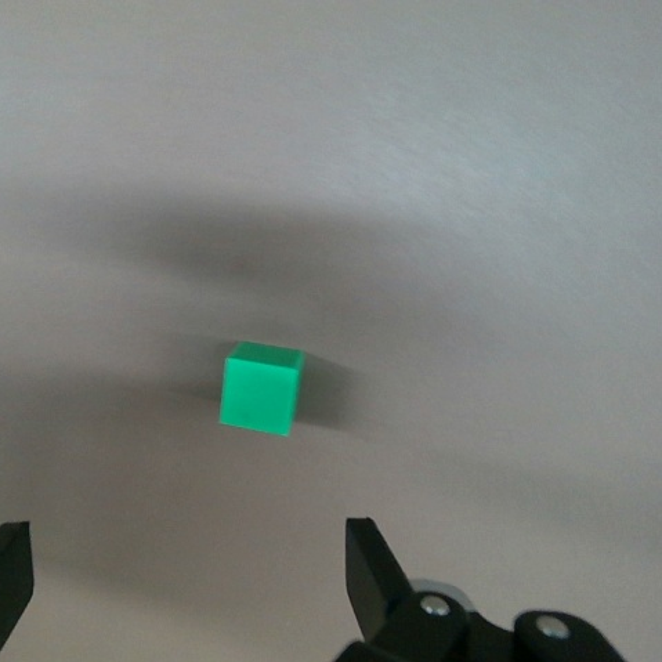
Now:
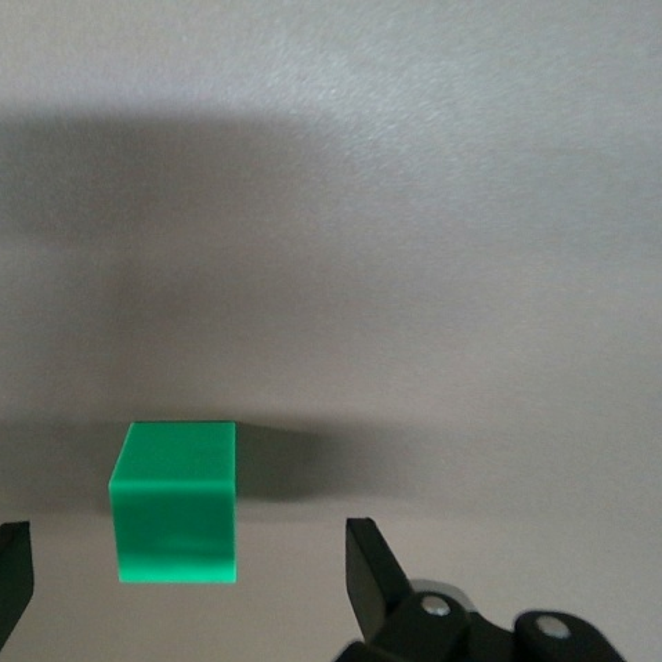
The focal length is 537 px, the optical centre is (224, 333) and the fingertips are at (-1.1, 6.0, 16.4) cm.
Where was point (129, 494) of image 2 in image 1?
[236, 365]
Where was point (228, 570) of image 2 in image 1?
[283, 426]
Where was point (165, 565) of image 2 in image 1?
[246, 416]
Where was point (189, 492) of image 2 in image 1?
[269, 372]
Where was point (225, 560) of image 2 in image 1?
[282, 420]
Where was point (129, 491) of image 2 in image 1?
[237, 364]
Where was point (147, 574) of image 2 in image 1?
[235, 419]
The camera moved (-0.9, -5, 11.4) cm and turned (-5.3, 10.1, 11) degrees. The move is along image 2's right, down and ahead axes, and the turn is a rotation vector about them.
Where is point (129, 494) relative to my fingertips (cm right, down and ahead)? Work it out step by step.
In image 1: (236, 365)
Lens distortion: small
Corrected for the turn = (236, 365) rotated by (5.3, -10.1, -11) degrees = (142, 322)
Parallax in y = 322 - 494 = -172 px
Pixels from centre = 322 - 333 = -11 px
Depth = (focal length · move down - pixels from centre · move ahead) / parallax = (537 · (-5) - (-11) · 11.4) / (-172) = (-2685 - (-125.4)) / (-172) = -2559.6 / (-172) = 14.9 cm
Right of the camera = (x - centre x) · depth / focal length = (129 - 224) · 14.9 / 537 = -2.6 cm
Down from the camera = (y - centre y) · depth / focal length = (494 - 333) · 14.9 / 537 = 4.5 cm
Offset = (right, down, depth) - fingertips = (-2.6, 4.5, 14.9) - (-1.1, 6.0, 16.4) = (-1.5, -1.5, -1.5) cm
Between the fingers? maybe
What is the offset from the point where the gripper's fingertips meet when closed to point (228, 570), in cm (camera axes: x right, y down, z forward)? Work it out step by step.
In image 1: (283, 426)
Lens distortion: small
Corrected for the turn = (283, 426) rotated by (5.3, -10.1, -11) degrees = (200, 372)
Parallax in y = 372 - 570 = -198 px
Pixels from centre = 372 - 333 = 39 px
Depth = (focal length · move down - pixels from centre · move ahead) / parallax = (537 · (-5) - 39 · 11.4) / (-198) = (-2685 - 444.6) / (-198) = -3129.6 / (-198) = 15.8 cm
Right of the camera = (x - centre x) · depth / focal length = (228 - 224) · 15.8 / 537 = 0.1 cm
Down from the camera = (y - centre y) · depth / focal length = (570 - 333) · 15.8 / 537 = 7.0 cm
Offset = (right, down, depth) - fingertips = (0.1, 7.0, 15.8) - (-1.1, 6.0, 16.4) = (1.2, 1.0, -0.6) cm
Between the fingers? yes
